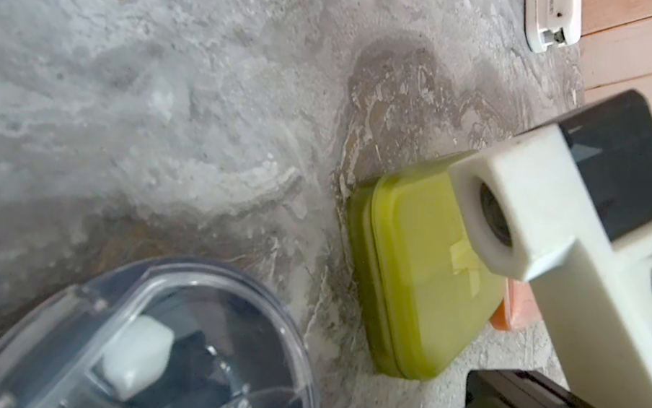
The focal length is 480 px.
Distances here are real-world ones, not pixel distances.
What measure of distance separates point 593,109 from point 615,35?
24.28 inches

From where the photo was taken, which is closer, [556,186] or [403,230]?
[556,186]

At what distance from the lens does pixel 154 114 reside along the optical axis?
11.6 cm

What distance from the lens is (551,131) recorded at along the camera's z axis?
0.106 meters

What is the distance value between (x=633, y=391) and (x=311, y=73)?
0.124 m

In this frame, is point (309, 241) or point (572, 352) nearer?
point (572, 352)

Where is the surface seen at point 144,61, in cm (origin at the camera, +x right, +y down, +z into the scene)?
(-4.0, -3.0, 11.6)

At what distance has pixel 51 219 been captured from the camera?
0.321 feet

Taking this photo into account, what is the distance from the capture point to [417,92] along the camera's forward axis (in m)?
0.216

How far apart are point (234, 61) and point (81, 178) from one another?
5.1cm

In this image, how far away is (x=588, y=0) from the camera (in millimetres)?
612

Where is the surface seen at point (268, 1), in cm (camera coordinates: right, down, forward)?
(-1.6, -5.6, 14.7)

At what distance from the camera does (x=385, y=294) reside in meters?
0.160

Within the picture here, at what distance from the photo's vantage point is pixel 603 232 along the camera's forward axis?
102 mm

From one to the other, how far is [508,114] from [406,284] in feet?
0.668

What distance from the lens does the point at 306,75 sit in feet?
0.517

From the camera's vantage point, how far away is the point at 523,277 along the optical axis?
0.108m

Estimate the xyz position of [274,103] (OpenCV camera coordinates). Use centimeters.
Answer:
(-1.4, -2.7, 14.5)

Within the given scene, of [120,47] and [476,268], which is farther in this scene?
[476,268]

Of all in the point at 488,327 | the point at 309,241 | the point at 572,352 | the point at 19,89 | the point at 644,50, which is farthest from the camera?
the point at 644,50

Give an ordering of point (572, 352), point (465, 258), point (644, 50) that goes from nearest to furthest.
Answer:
point (572, 352) → point (465, 258) → point (644, 50)

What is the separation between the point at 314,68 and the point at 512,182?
0.081 meters

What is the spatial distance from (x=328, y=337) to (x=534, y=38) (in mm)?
307
